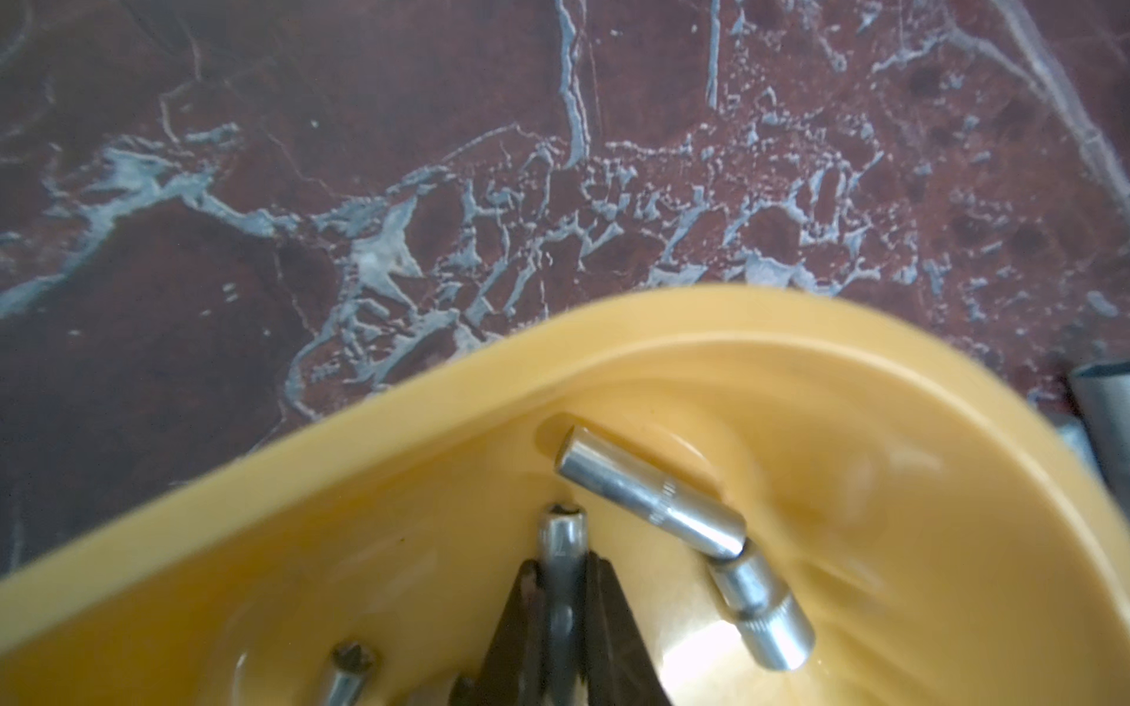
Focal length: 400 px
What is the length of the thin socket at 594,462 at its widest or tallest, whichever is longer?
1.9 in.
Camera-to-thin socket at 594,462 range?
3.6 in.
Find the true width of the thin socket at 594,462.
0.4 in.
